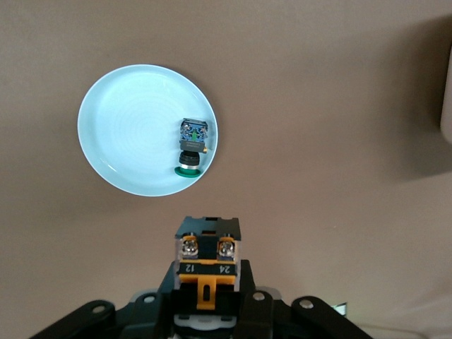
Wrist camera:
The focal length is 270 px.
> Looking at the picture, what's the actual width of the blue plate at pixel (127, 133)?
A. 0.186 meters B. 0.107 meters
A. 0.186 meters
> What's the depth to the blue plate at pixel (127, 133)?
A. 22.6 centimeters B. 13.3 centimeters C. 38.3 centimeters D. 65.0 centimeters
C. 38.3 centimeters
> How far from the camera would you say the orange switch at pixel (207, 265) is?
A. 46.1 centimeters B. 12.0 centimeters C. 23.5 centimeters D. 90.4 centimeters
B. 12.0 centimeters
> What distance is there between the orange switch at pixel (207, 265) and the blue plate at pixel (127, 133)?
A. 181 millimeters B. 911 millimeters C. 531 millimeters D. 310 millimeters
D. 310 millimeters
